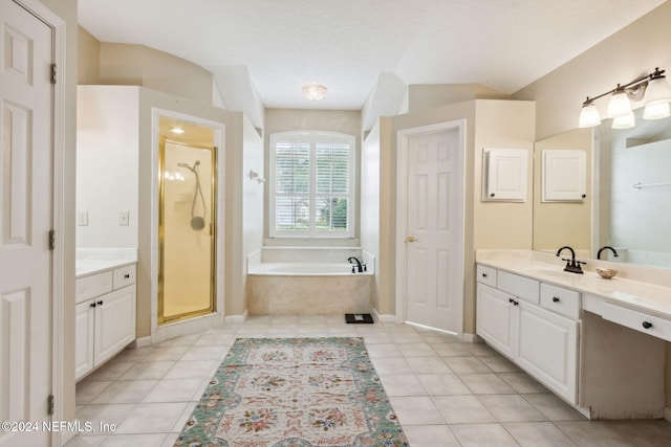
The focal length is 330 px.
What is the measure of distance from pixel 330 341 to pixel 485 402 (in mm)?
1407

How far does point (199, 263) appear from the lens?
3.45 metres

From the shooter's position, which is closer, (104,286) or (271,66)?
(104,286)

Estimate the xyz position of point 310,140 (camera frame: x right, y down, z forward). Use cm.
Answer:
(-40, -133, 532)

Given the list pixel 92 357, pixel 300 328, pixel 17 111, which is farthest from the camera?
pixel 300 328

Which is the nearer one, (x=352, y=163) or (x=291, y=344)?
(x=291, y=344)

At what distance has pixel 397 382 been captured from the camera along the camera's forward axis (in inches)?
91.6

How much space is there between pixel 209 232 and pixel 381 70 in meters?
2.59

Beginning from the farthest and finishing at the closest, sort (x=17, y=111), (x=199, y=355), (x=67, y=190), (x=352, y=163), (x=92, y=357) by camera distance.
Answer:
(x=352, y=163)
(x=199, y=355)
(x=92, y=357)
(x=67, y=190)
(x=17, y=111)

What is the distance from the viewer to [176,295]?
10.6ft

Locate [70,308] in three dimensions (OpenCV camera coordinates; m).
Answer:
(-1.34, 0.43, 1.68)

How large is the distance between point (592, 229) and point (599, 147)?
0.61 m

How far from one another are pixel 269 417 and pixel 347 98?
4.08m

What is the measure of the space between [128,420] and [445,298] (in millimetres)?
2743

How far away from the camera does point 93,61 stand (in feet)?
9.91

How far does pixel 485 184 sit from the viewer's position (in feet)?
10.2

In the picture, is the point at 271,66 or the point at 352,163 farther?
the point at 352,163

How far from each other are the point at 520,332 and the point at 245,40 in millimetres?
3353

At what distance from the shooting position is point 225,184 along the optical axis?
138 inches

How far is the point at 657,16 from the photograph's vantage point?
6.91ft

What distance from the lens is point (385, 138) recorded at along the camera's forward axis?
3.61 m

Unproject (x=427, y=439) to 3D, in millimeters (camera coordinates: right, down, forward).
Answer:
(478, 1125, 1724)

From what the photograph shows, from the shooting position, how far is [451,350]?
9.61 feet
